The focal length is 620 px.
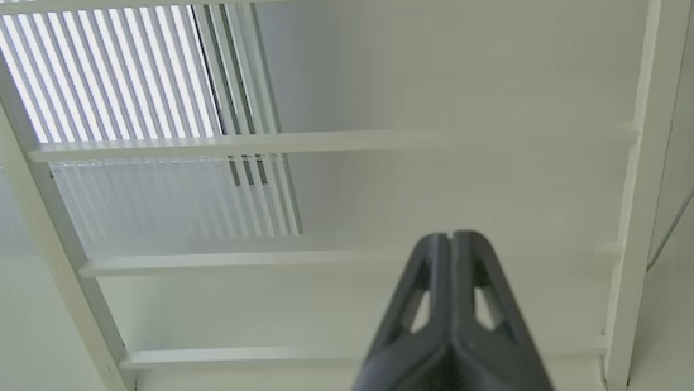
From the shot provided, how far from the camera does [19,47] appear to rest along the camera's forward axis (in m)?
0.844

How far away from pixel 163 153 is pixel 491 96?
49.2cm

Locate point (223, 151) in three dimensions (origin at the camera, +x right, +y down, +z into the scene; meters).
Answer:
(-0.154, -0.056, 0.824)

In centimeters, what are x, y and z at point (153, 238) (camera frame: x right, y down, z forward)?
(-31.1, 7.2, 106.9)

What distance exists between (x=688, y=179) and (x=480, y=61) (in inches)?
14.99

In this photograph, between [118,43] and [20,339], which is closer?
[118,43]

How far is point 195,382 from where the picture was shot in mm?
1060

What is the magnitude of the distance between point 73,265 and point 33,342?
274 millimetres

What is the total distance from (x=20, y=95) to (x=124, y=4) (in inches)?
8.05

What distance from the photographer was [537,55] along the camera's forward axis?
919 millimetres

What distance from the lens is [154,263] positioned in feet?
3.124

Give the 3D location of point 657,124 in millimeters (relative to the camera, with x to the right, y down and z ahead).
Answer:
(374, -85, 701)

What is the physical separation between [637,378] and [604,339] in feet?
0.319

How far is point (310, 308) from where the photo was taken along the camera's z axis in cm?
105.0

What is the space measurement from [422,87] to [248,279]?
1.428 feet

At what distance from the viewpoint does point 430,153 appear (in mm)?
1010

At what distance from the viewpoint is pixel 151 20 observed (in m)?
0.807

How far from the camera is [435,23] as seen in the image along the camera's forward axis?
91.9cm

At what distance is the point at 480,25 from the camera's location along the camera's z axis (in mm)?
911
